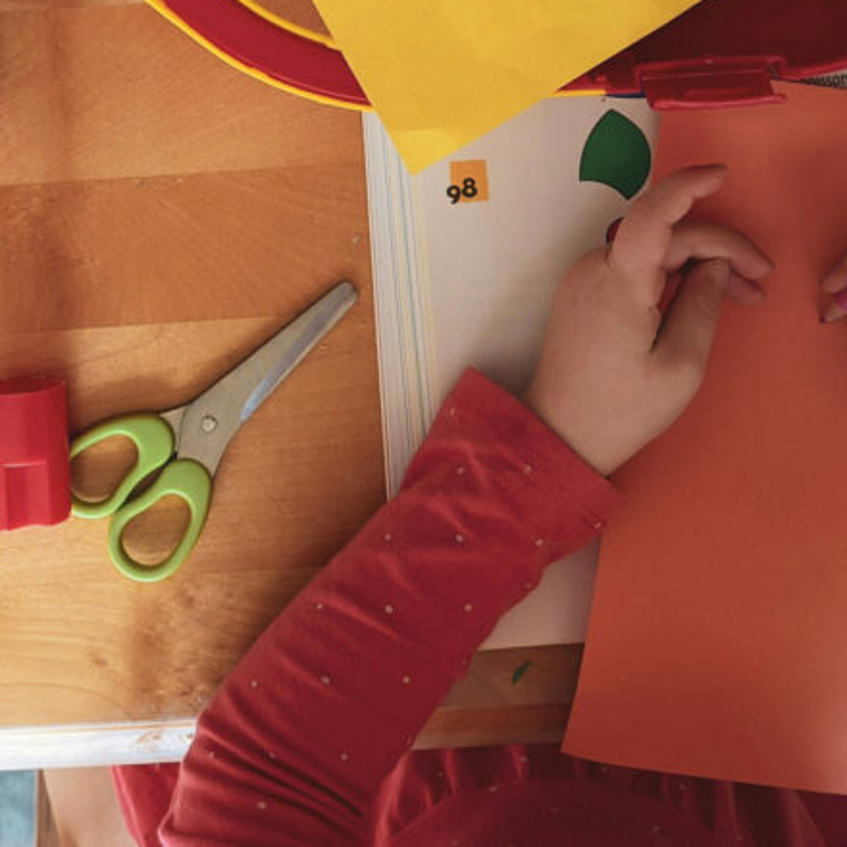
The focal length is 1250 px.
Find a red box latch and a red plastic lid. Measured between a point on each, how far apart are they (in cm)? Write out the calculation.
Red box latch: pixel (709, 81), depth ≈ 46.3 cm
Red plastic lid: pixel (22, 451), depth ≈ 47.7 cm
Difference in the image plane ≈ 29.4 cm
Depth difference = 47.7 − 46.3 = 1.4 cm
Total distance = √(difference in the image plane² + depth difference²) = √(29.4² + 1.4²) = 29.4 cm
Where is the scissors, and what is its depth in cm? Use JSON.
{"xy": [197, 437], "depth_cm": 49.2}
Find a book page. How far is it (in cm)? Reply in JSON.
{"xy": [497, 282], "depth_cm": 50.3}
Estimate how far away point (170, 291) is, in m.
0.497
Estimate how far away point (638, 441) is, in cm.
48.6
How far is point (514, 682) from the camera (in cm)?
49.4
